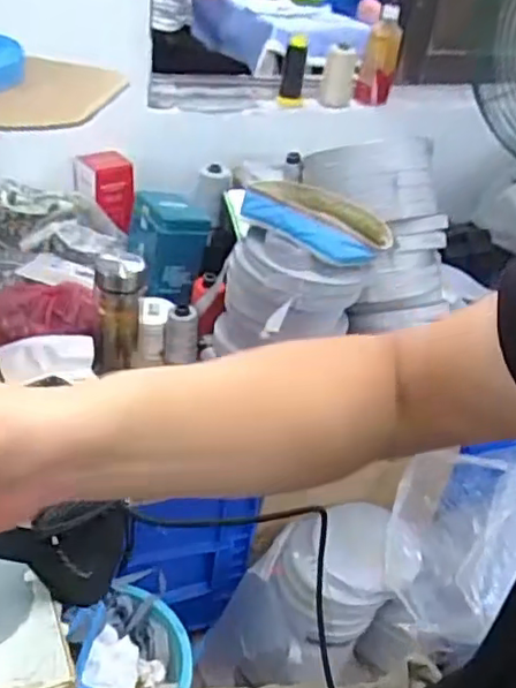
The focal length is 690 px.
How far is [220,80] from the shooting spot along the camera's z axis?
1.579m

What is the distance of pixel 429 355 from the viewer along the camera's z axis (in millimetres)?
387

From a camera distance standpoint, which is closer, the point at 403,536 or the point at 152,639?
the point at 152,639

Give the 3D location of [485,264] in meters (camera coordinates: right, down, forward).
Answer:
(0.460, -0.159, 1.434)

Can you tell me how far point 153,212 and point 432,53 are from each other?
3.401 feet

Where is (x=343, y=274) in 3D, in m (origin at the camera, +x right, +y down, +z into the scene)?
(0.119, -0.095, 0.981)

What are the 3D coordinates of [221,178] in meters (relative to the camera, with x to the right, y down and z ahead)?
(-0.070, -0.316, 1.350)

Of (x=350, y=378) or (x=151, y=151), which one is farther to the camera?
(x=151, y=151)

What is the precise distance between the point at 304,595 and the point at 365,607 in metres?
0.100

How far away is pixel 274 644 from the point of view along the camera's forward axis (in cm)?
111.2

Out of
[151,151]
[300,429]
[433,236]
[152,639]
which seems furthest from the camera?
[151,151]

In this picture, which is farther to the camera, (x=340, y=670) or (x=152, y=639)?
(x=340, y=670)

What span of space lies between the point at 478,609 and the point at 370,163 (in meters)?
0.690

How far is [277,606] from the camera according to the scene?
1116 millimetres

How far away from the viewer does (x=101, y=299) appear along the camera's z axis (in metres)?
1.042

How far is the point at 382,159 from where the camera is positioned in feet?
3.693

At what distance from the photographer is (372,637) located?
121.5 centimetres

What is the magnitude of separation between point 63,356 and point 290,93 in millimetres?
897

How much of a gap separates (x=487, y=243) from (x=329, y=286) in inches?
24.04

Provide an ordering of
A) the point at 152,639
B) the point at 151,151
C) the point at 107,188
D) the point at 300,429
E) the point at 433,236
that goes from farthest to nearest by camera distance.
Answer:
the point at 151,151
the point at 107,188
the point at 433,236
the point at 152,639
the point at 300,429

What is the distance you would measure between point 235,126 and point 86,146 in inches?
12.96

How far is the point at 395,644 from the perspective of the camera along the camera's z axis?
3.932 feet

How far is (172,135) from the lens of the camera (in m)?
1.457
